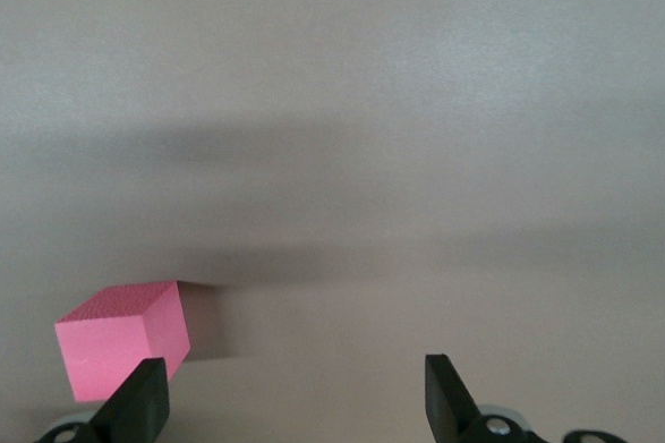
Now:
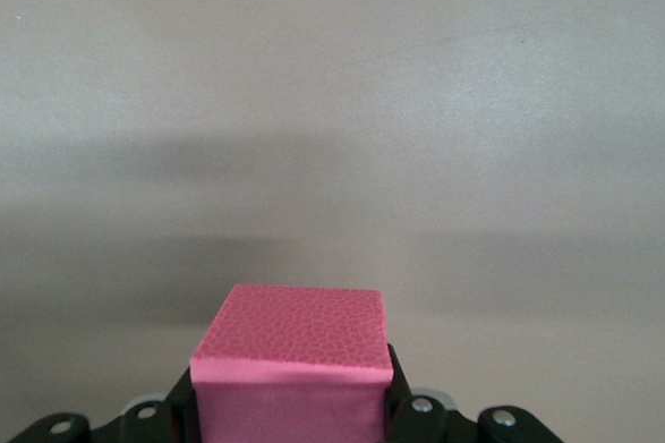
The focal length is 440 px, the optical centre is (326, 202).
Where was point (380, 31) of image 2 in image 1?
out of view
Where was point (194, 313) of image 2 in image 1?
[190, 278]
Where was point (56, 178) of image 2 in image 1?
[45, 145]
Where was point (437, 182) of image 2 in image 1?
[433, 137]
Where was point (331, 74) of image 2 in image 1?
[319, 26]
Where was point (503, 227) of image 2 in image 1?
[503, 181]
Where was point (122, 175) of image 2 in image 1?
[112, 139]
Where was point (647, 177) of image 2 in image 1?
[654, 124]
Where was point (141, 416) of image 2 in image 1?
on the gripper
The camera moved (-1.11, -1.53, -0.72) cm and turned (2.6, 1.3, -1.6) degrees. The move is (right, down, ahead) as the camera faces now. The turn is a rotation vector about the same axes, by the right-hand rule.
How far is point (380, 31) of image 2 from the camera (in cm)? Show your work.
In image 1: out of view, so can't triangulate
Depth ≈ 29.6 cm
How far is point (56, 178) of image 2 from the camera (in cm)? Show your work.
In image 1: (45, 145)
Lens distortion: small
With the camera's turn undone = (45, 145) rotated by (-2.6, -1.3, 1.6) degrees = (34, 156)
Disparity in x = 34 − 56 = -22 px
Pixels from centre = 34 − 326 = -292 px
Depth = (focal length × move right − pixels from centre × move ahead) / disparity = (440 × (-1.11) − (-292) × (-0.72)) / (-22) = (-488.4 − 210.24) / (-22) = -698.64 / (-22) = 31.8 cm
